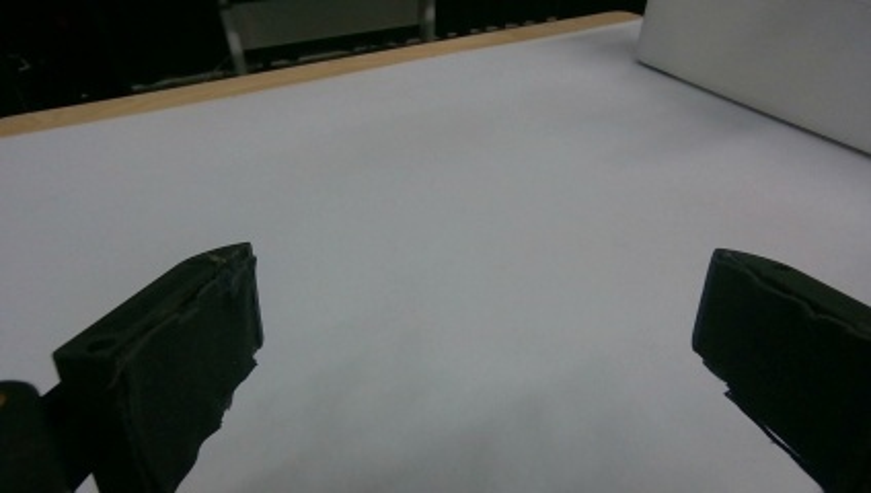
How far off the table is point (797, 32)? 66mm
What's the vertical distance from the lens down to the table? 161mm
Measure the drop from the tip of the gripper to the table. 80mm
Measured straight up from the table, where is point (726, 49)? 41mm
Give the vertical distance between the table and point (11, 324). 0mm
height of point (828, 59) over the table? 54mm
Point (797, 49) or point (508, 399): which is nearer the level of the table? point (508, 399)
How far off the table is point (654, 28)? 38mm
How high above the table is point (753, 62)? 37mm
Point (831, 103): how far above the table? 27mm
